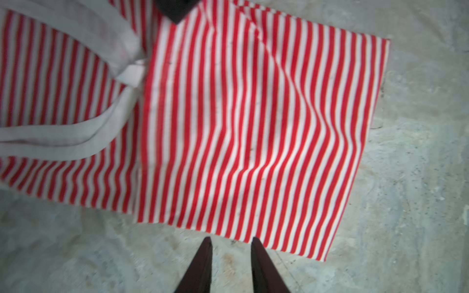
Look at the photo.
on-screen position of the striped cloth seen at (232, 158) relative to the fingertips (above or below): above
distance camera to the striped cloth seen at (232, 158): 15cm
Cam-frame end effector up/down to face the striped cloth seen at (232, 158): up
